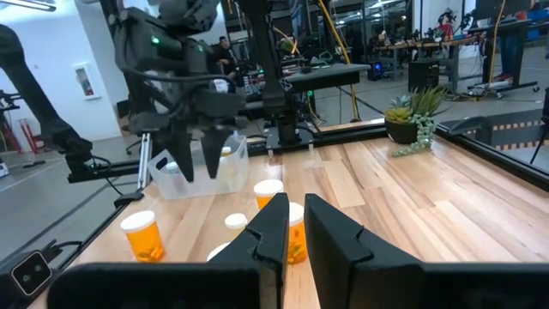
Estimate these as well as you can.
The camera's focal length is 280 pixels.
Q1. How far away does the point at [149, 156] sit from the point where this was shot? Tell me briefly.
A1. About 0.726 metres from the camera.

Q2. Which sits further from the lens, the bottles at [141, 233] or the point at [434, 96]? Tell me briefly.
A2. It's the point at [434, 96].

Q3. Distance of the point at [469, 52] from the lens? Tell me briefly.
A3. Maybe 3.933 metres.

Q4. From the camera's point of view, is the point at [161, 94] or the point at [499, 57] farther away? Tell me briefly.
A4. The point at [499, 57] is further.

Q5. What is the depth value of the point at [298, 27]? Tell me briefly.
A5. 3.369 metres from the camera.

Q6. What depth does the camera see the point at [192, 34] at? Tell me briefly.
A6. The depth is 0.404 metres.

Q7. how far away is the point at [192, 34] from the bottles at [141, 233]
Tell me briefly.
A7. That's roughly 0.292 metres.

